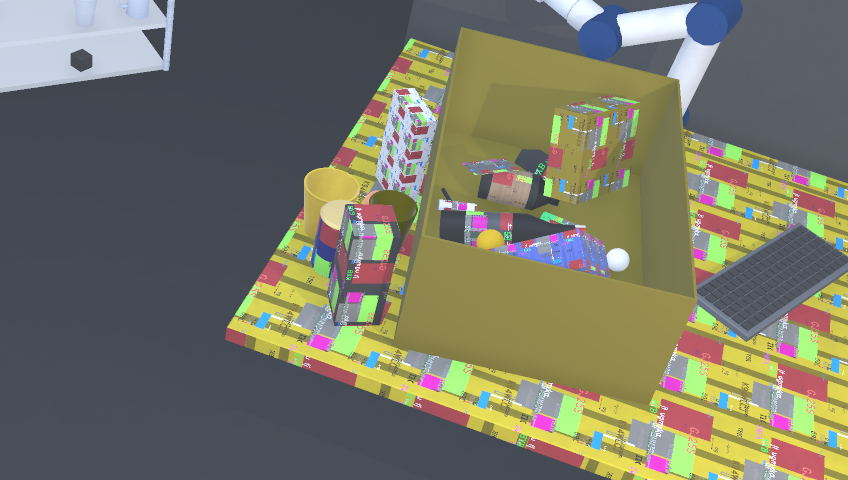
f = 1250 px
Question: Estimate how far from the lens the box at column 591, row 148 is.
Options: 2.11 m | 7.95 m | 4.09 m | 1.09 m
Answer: 2.11 m

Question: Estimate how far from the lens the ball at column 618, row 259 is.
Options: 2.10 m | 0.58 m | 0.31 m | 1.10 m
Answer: 2.10 m

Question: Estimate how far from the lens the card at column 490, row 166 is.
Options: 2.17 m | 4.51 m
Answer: 2.17 m

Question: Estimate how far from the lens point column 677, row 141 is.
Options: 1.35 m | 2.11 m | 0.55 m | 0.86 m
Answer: 2.11 m

